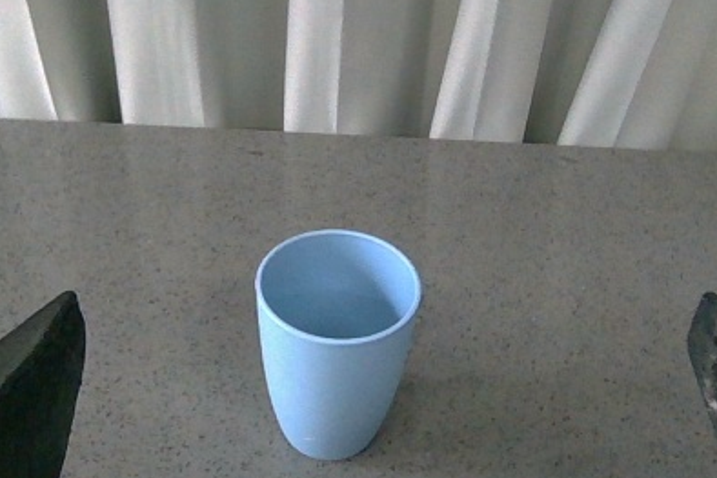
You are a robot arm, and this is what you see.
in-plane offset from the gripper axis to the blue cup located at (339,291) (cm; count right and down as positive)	0.6, 18.4
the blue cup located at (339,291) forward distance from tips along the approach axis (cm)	22.9
